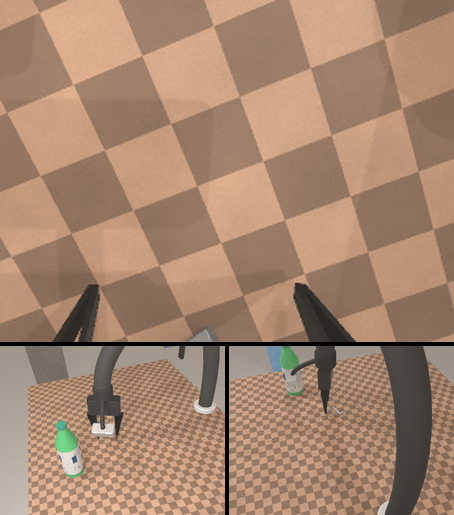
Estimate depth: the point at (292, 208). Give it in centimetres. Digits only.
15.7
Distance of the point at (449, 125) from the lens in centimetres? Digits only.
15.3
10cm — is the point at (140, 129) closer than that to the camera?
Nope.
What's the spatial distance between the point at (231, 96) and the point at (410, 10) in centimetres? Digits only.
5.8
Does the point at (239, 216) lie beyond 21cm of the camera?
Nope.
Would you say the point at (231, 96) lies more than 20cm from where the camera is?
Nope.
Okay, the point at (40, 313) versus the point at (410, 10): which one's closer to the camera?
point at (410, 10)
